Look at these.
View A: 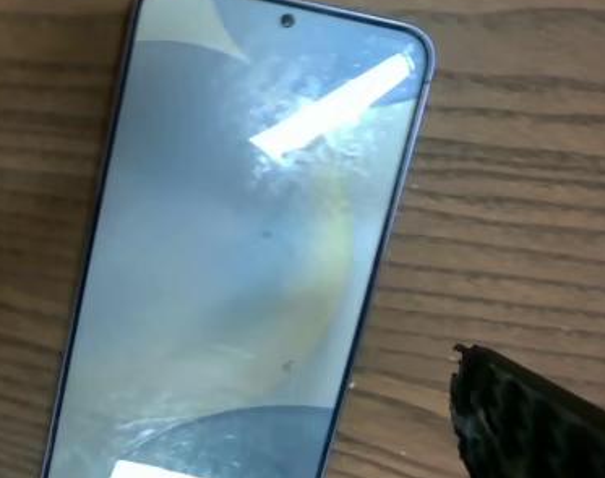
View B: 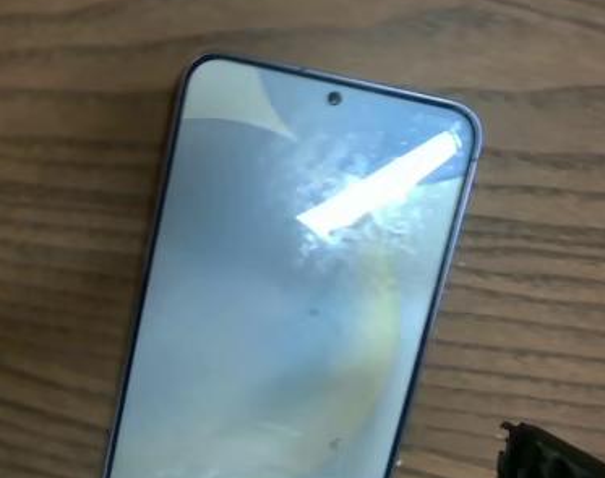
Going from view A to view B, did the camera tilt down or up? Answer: Up.
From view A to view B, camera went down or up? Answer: Up.
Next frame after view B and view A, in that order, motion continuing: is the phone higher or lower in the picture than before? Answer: Higher.
